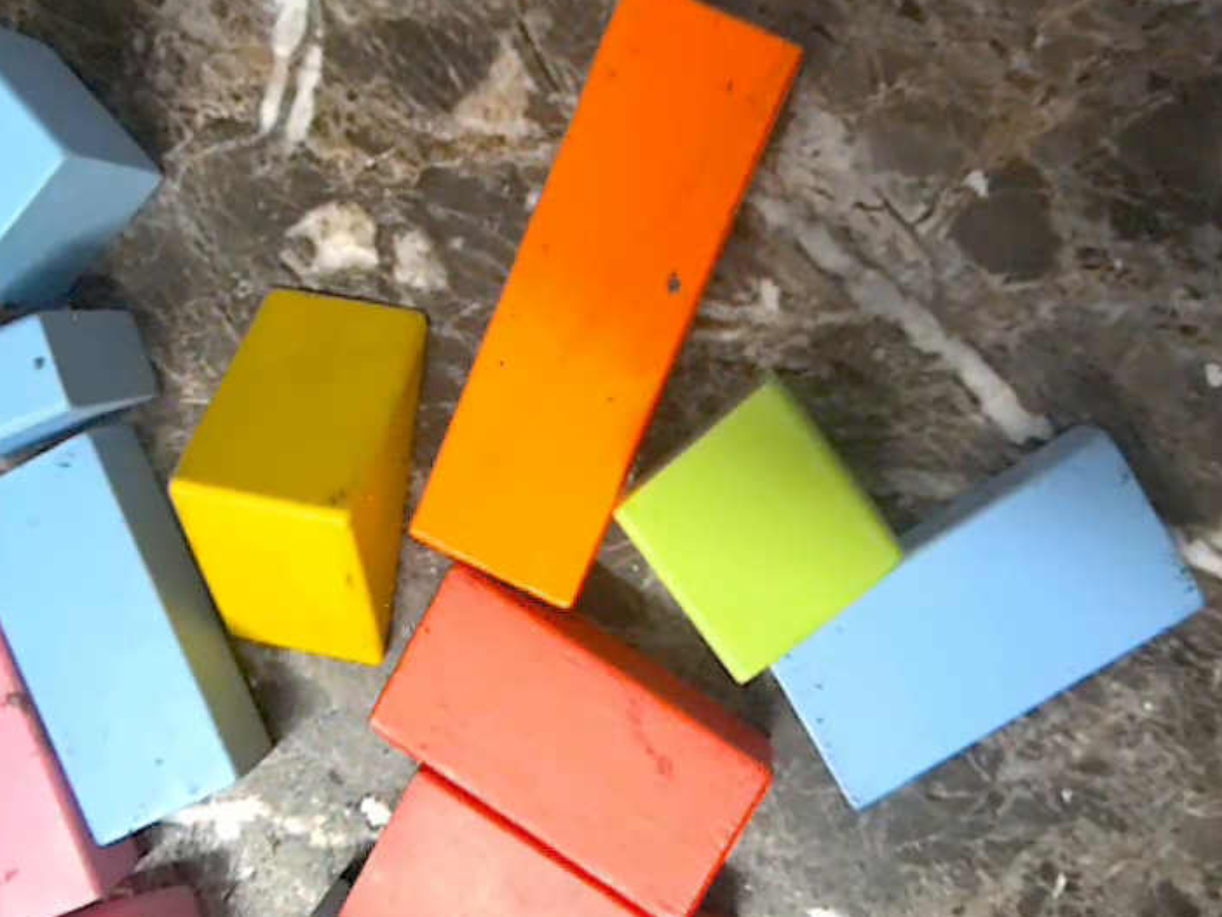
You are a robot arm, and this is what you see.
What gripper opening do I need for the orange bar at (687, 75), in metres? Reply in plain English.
0.028 m or so.
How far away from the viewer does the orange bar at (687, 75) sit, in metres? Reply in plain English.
The camera is 0.178 m from the orange bar at (687, 75).
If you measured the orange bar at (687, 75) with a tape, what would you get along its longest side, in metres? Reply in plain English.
0.088 m, roughly.
